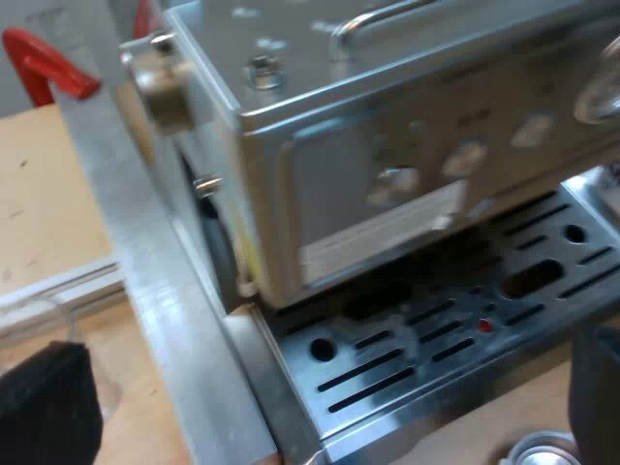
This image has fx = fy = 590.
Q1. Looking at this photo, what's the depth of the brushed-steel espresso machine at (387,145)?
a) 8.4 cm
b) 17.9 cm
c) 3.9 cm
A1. b

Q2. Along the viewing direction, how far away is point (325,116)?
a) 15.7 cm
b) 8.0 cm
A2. a

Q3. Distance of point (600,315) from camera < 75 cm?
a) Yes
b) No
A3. a

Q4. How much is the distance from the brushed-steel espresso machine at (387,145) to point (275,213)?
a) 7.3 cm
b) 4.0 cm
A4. b

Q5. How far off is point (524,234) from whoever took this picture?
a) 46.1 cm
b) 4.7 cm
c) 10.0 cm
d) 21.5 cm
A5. a

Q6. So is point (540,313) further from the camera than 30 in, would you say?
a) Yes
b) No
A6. b

